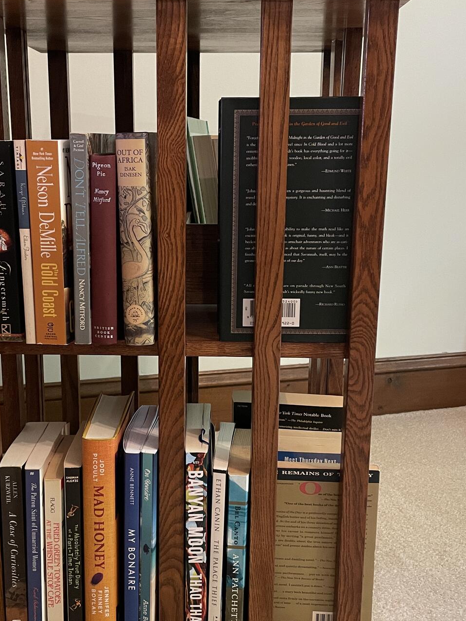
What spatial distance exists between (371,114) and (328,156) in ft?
0.23

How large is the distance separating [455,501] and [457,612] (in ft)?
1.33

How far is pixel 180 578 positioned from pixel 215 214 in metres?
0.53

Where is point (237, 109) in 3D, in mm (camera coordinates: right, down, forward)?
(5, -247, 897)

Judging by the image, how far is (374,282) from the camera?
3.04 feet

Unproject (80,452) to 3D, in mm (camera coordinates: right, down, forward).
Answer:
(-212, 198, 991)

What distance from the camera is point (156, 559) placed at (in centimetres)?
99

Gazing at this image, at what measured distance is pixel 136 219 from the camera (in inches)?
35.9

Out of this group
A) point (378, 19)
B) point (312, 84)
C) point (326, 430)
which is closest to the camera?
point (378, 19)

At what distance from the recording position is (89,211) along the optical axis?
0.91m

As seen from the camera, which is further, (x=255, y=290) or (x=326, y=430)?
(x=326, y=430)

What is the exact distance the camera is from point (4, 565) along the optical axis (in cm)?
97

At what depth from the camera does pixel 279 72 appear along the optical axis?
2.87 ft

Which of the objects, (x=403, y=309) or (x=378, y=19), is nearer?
(x=378, y=19)

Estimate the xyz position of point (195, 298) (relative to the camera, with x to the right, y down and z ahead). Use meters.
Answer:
(-0.06, -0.02, 1.05)

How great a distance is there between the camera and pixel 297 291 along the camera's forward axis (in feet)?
3.10

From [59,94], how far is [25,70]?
11 centimetres

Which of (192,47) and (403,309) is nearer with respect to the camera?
(192,47)

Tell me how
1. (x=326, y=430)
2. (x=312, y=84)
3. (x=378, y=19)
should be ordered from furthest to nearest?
(x=312, y=84) > (x=326, y=430) > (x=378, y=19)

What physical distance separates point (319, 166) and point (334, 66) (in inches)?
17.3

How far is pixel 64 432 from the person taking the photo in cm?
109

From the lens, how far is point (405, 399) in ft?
6.79

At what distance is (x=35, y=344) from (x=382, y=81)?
55cm
